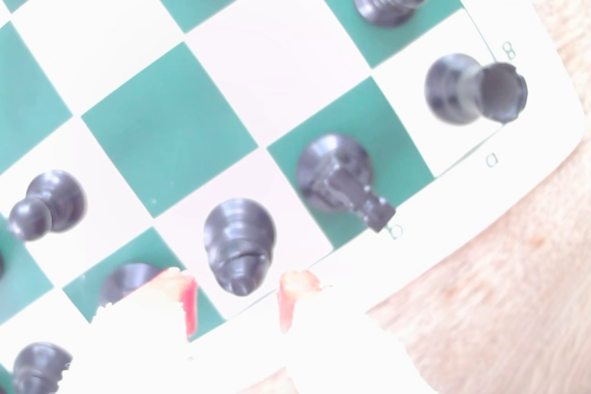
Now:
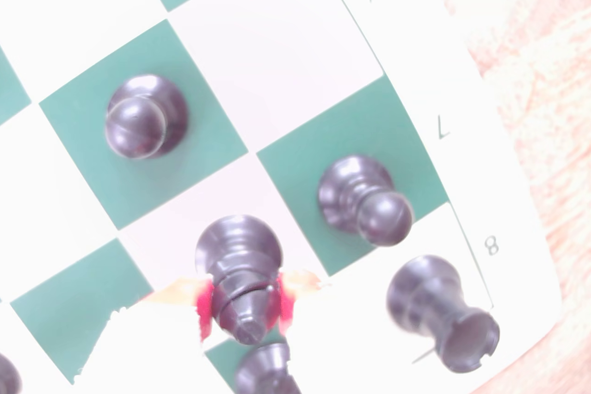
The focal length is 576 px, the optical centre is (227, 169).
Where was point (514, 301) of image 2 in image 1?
[540, 107]
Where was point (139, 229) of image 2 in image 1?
[204, 31]
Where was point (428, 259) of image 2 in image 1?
[453, 54]
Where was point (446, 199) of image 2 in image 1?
[461, 6]
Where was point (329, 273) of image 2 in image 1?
[371, 65]
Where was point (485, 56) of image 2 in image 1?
out of view
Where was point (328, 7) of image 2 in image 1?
out of view
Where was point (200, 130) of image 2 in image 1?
out of view
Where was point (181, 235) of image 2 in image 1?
[240, 35]
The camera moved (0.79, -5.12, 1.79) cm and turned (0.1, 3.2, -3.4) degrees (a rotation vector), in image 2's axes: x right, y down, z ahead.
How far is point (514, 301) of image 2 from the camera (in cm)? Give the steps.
Same point in image 1: (540, 107)
Lens distortion: too large to triangulate
Depth by eye: about 14.0 cm
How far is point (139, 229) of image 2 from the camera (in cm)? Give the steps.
Same point in image 1: (204, 31)
Lens distortion: small
Corrected for the turn = (204, 31) rotated by (-0.1, -3.2, 3.4) degrees = (180, 30)
Parallax in y = 30 - 229 = -199 px
Pixels from centre = 30 - 169 = -139 px
Depth = (focal length * move down - pixels from centre * move ahead) / parallax = (576 * (-5.12) - (-139) * 1.79) / (-199) = (-2949.12 - (-248.81)) / (-199) = -2700.31 / (-199) = 13.6 cm
